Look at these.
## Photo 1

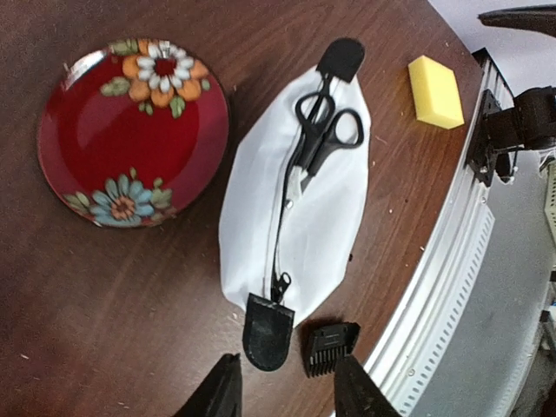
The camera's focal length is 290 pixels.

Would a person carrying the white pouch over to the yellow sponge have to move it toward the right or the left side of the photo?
right
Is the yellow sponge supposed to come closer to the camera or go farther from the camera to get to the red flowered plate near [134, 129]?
closer
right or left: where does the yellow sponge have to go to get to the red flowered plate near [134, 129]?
left
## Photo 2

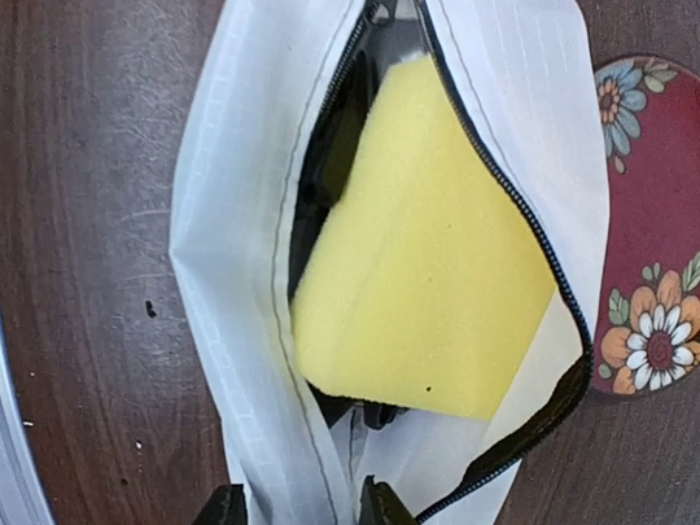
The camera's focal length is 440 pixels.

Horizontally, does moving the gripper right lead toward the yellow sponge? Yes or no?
yes
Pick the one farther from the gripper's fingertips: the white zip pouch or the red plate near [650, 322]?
the red plate
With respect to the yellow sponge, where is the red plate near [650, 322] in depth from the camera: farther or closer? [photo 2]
farther
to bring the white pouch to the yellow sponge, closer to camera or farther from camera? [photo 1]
farther
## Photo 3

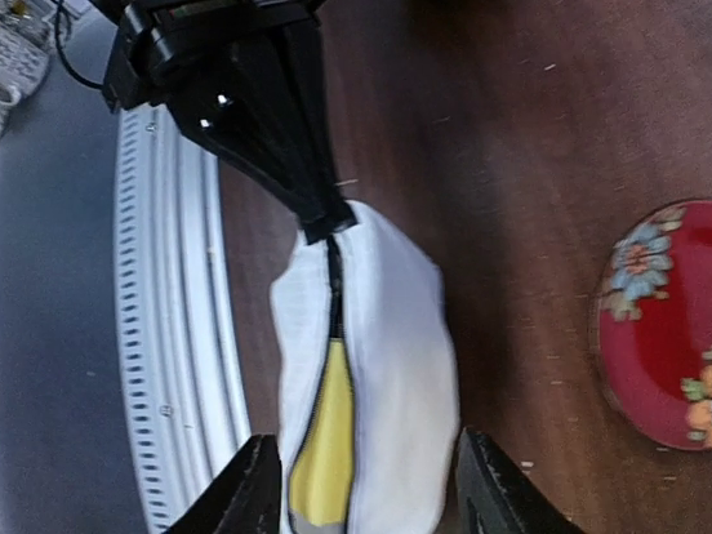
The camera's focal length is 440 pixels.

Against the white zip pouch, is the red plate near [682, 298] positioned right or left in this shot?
right
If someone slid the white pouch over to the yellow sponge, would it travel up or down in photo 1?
up
